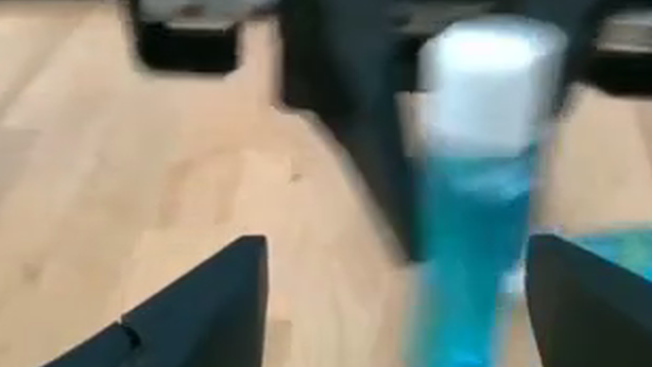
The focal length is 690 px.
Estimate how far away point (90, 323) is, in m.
0.343
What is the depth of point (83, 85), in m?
0.480
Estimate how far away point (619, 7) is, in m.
0.202
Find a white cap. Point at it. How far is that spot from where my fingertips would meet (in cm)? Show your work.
Where the fingertips would meet: pixel (394, 258), depth ≈ 11.0 cm
White cap: pixel (491, 58), depth ≈ 13.3 cm
Forward = object depth − fingertip depth = 13.3 − 11.0 = 2.3 cm
Right of the fingertips ≈ 2.1 cm
Down from the fingertips ≈ -3.5 cm
Total distance = √(forward² + right² + down²) = √(2.3² + 2.1² + (-3.5)²) = 4.7 cm
